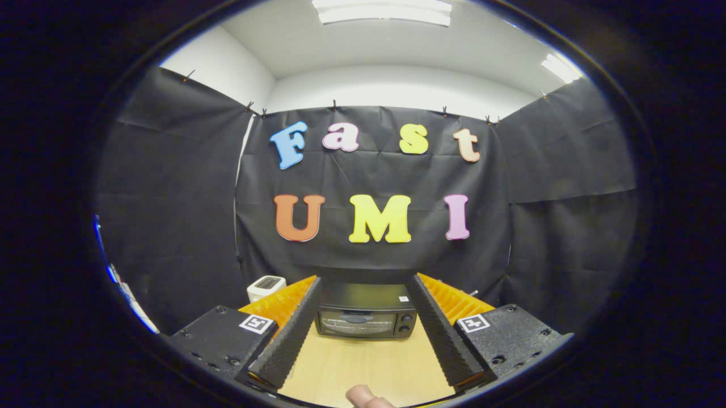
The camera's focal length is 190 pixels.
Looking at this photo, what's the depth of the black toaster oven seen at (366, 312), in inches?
18.8in
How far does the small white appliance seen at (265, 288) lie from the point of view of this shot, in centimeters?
59.5cm
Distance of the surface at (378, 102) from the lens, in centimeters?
120.2cm
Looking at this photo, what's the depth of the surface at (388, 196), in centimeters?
102.9cm
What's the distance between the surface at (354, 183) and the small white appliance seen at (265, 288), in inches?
30.0in
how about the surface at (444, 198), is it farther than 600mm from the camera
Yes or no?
Yes
